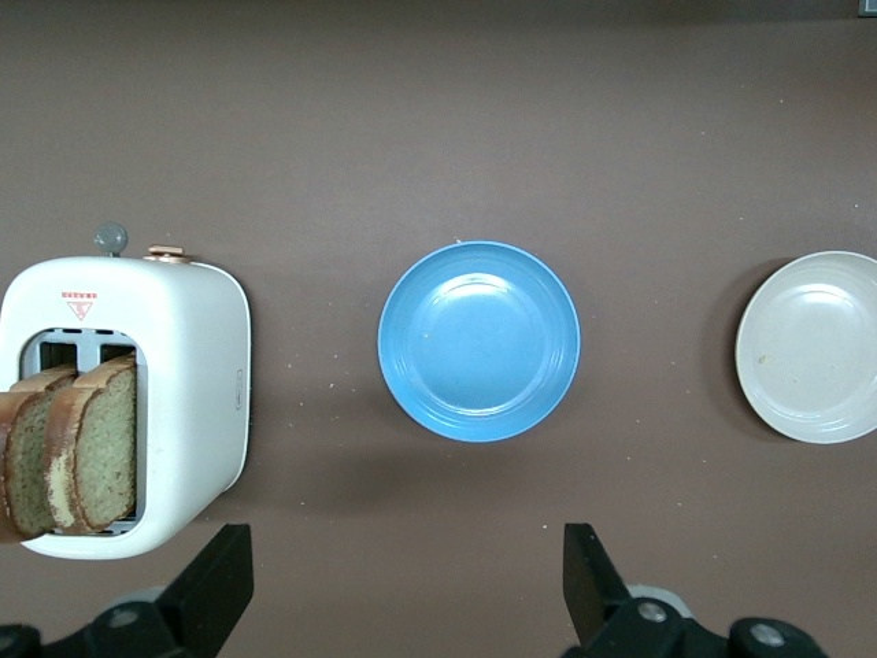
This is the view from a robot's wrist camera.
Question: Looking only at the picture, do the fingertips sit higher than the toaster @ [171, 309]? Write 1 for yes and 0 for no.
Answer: 0.

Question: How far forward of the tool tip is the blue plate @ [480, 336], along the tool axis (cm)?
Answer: 38.0 cm.

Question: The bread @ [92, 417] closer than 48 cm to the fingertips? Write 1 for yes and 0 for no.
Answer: 1

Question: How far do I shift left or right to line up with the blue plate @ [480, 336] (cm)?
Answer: 4.7 cm to the right.

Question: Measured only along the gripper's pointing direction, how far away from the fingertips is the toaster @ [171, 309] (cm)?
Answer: 22.2 cm.

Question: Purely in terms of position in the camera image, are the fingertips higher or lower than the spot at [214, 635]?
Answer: Higher.

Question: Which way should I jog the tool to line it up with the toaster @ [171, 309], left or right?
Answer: Left.

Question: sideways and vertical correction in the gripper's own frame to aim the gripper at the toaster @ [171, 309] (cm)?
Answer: 18.6 cm to the left, 6.1 cm up.

